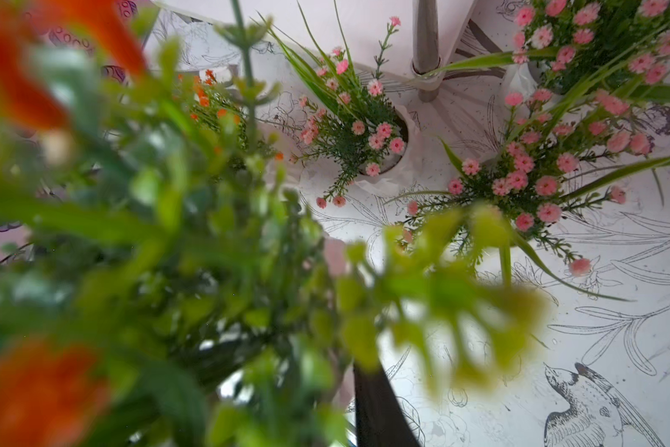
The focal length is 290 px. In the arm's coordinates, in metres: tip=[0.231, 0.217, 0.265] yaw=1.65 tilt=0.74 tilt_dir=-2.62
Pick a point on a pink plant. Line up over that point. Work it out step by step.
Pink plant: at (546, 185)
Spot straight below the gripper: (415, 280)
Error right in the image ~ 0.090 m
Error up in the image ~ 0.065 m
Image right, in the arm's axes = (cos(yaw), sin(yaw)) = (cos(1.65), sin(1.65)) = (-0.079, 0.997)
Image up, in the arm's axes = (-sin(yaw), cos(yaw)) = (-0.997, -0.079)
Move = error right * image right + error up * image up = 0.090 * (-0.079, 0.997) + 0.065 * (-0.997, -0.079) = (-0.072, 0.085) m
Target = tip + move = (0.231, 0.217) + (-0.072, 0.085) = (0.159, 0.302) m
Distance to move = sqrt((-0.072)**2 + 0.085**2) = 0.111 m
Already lined up (within 0.02 m)? 0.111 >= 0.02, so no
